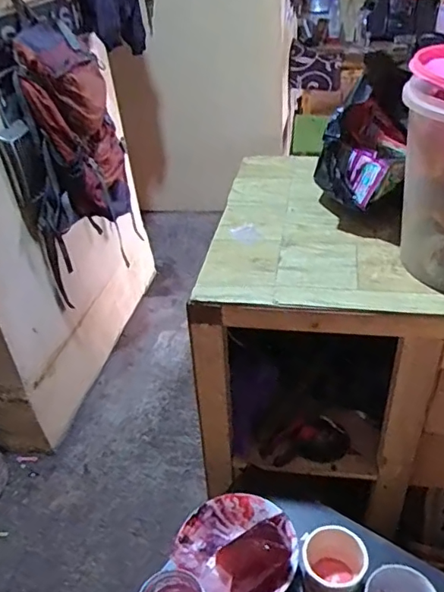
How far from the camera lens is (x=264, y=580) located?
63.8 centimetres

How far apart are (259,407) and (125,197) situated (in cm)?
123.5

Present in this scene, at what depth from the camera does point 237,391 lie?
2.866 ft

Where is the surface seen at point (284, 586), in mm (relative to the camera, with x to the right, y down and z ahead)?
(76, 351, 621)

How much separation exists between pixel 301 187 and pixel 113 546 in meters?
1.25

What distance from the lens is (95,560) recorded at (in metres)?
1.56

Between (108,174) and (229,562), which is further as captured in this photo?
(108,174)

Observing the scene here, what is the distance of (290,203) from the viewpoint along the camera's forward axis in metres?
0.92

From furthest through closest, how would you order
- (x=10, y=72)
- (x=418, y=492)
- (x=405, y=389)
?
(x=10, y=72) → (x=418, y=492) → (x=405, y=389)

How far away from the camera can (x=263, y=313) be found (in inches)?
27.67

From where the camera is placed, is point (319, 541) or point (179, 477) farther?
point (179, 477)

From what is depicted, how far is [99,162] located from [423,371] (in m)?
1.36

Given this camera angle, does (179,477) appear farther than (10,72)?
Yes

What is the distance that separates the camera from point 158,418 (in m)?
2.00

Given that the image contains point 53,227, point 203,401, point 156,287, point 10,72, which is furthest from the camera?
point 156,287

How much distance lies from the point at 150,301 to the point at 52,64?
3.900ft

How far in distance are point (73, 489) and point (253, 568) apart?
1.27 metres

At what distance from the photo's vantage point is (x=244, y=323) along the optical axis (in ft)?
2.35

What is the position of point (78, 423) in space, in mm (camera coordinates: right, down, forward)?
(-540, 480, 1977)

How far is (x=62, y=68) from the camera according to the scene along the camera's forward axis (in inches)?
62.75

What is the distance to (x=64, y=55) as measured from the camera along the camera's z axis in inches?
62.82

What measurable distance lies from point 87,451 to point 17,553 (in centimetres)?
38.5

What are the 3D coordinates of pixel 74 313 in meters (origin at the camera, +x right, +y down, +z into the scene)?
(-0.563, 0.069, 2.026)
